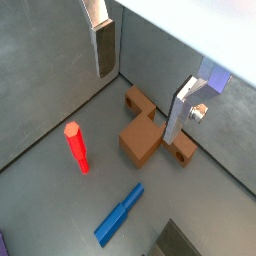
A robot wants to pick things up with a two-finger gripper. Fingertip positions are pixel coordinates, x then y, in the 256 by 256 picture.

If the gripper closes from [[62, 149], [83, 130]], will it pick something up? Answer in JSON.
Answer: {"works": true}

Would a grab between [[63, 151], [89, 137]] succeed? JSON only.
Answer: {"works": true}

